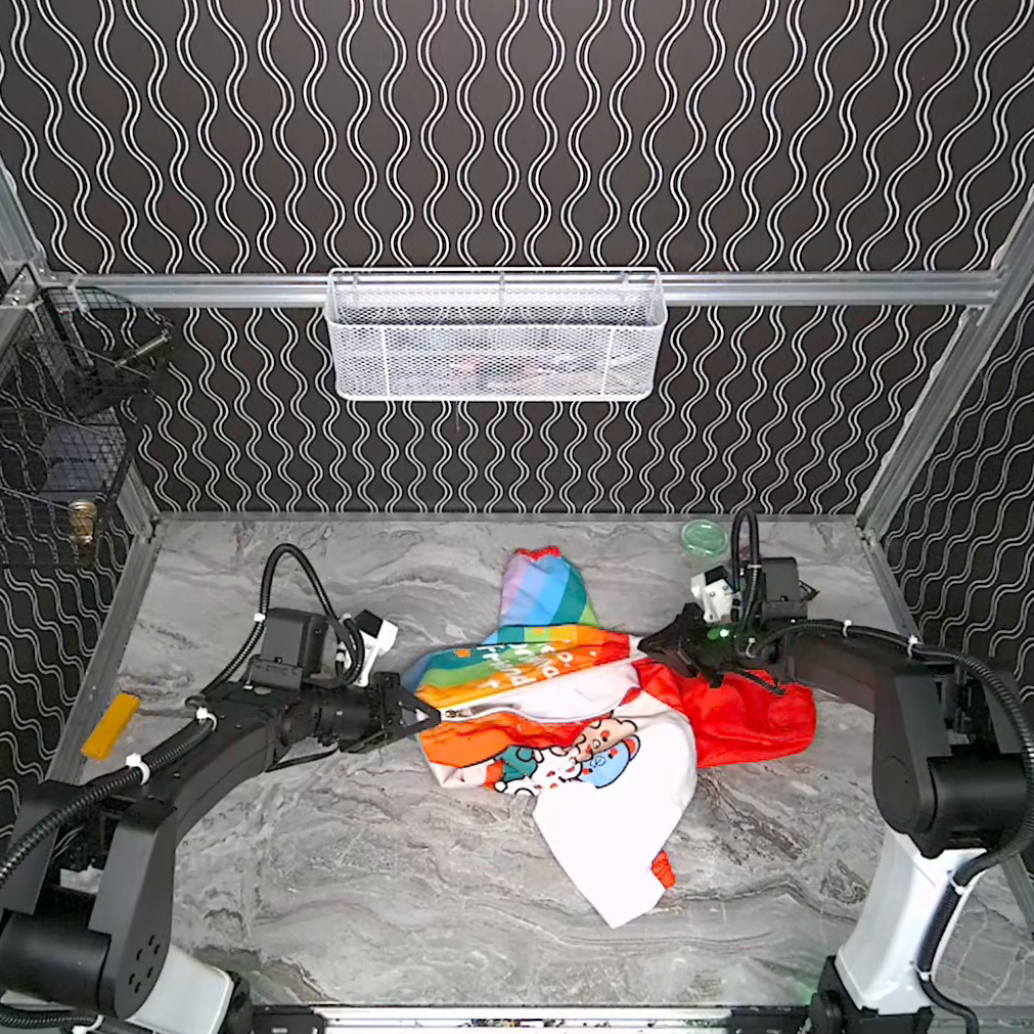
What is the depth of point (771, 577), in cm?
84.3
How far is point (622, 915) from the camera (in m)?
0.833
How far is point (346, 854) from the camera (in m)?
0.888
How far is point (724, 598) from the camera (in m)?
0.954
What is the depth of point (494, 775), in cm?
91.5
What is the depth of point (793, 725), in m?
0.948
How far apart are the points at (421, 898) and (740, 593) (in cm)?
49.5
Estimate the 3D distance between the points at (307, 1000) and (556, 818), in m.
0.329
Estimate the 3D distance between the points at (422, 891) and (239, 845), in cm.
22.3
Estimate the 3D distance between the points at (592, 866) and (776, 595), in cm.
36.5
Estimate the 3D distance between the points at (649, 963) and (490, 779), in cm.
26.0
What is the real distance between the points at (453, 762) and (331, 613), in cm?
21.2
